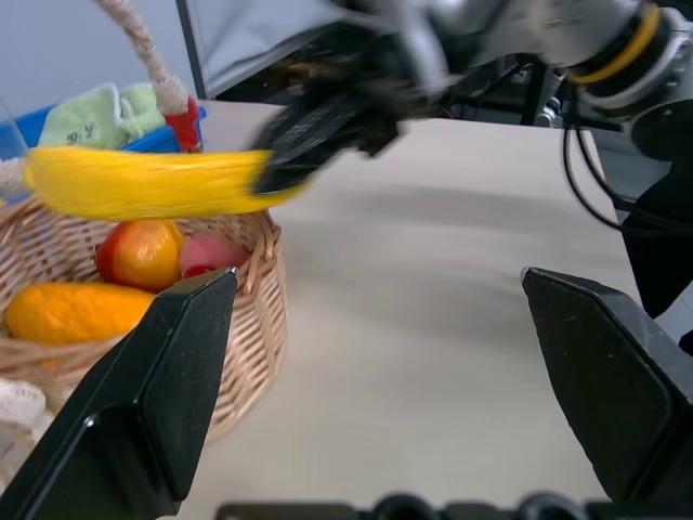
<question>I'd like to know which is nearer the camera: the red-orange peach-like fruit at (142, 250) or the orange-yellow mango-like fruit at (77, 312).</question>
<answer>Looks like the orange-yellow mango-like fruit.</answer>
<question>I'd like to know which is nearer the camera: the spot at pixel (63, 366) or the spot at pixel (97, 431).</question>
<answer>Looks like the spot at pixel (97, 431).</answer>
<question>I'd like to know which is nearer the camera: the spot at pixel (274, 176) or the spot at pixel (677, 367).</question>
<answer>Looks like the spot at pixel (677, 367).</answer>
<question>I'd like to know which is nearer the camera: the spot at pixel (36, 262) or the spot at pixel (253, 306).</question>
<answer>Looks like the spot at pixel (253, 306).</answer>
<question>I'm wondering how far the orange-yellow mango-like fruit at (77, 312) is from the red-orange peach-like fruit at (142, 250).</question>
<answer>I'd say 6.2 centimeters.</answer>
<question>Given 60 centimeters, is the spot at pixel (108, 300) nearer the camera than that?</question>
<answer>yes</answer>
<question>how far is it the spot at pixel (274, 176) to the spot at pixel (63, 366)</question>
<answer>Somewhere around 12.9 centimeters.</answer>
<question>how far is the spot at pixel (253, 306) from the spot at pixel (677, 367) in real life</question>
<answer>Just about 20.8 centimeters.</answer>
